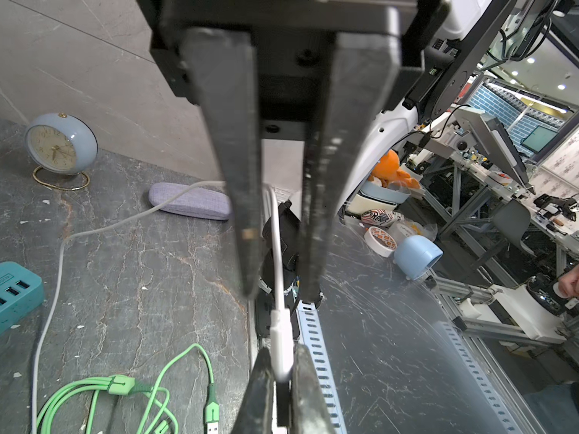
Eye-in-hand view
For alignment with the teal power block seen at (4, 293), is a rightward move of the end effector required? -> No
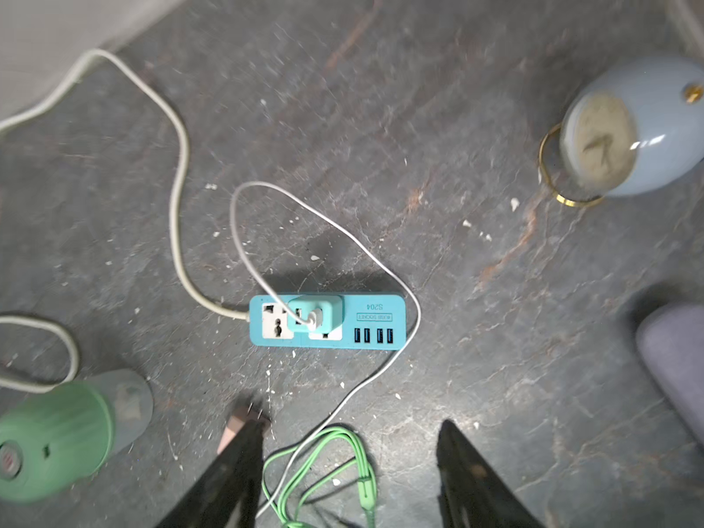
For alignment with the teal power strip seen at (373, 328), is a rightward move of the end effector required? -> Yes
